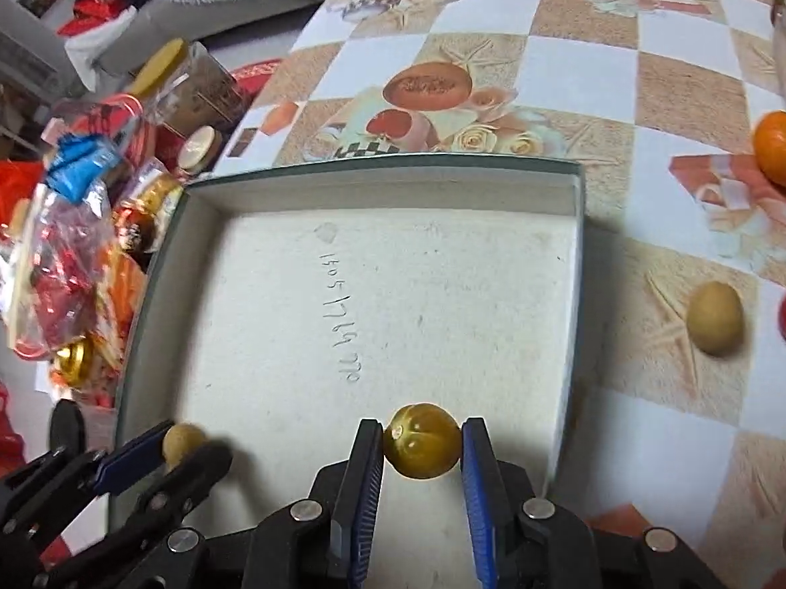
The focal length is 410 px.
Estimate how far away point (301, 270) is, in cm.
19.2
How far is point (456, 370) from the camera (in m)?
0.157
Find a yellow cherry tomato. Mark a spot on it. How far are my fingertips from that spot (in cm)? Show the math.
Where the fingertips would meet: pixel (423, 442), depth ≈ 12.9 cm
Yellow cherry tomato: pixel (420, 440), depth ≈ 11.2 cm
Forward = object depth − fingertip depth = 11.2 − 12.9 = -1.7 cm
Right of the fingertips ≈ -0.1 cm
Down from the fingertips ≈ -0.6 cm
Straight-line distance = √(forward² + right² + down²) = √((-1.7)² + (-0.1)² + (-0.6)²) = 1.8 cm
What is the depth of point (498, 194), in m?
0.159
